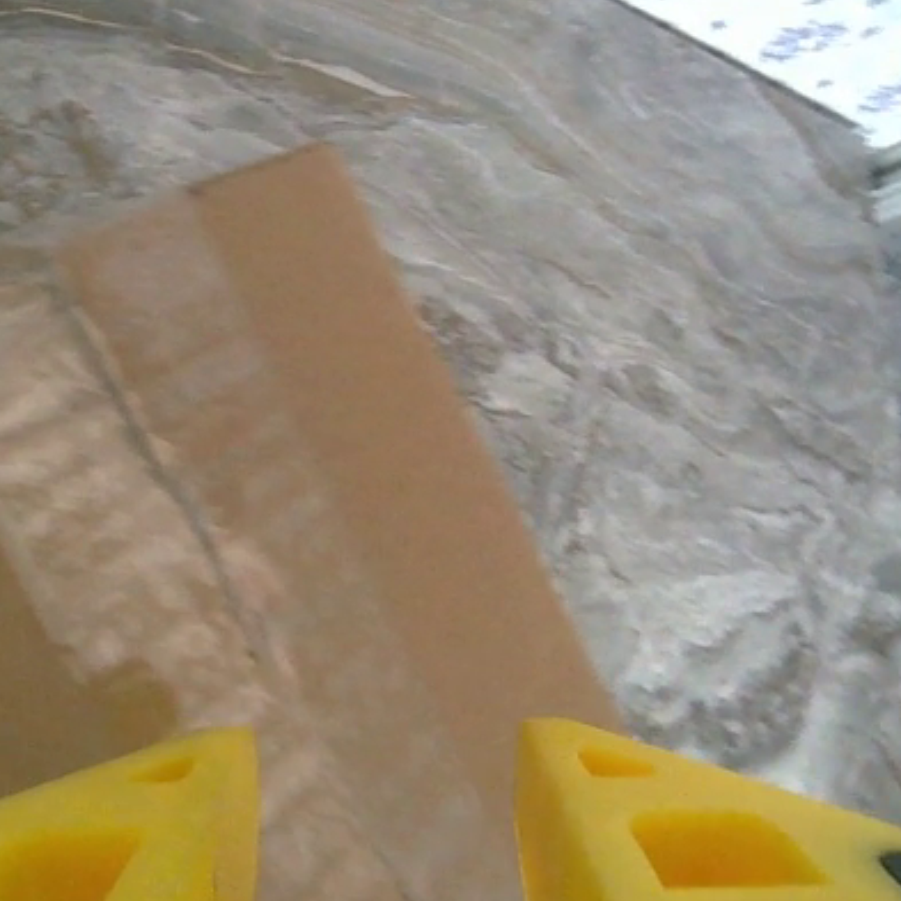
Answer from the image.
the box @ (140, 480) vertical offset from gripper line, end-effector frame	0.8 centimetres up
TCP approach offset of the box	4.7 centimetres
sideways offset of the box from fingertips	3.5 centimetres to the left
